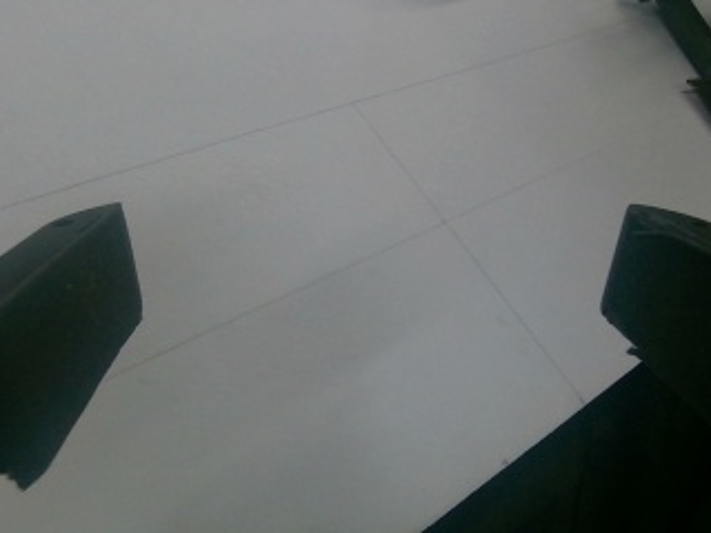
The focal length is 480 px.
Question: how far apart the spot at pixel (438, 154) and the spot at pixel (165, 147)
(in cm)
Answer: 14.8

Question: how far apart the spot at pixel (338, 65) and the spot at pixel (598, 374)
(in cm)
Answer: 22.6

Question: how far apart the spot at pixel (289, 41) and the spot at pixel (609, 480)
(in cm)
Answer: 29.1

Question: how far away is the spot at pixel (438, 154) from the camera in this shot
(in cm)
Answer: 27.8

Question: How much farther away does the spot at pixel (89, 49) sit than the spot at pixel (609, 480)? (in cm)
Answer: 5.6

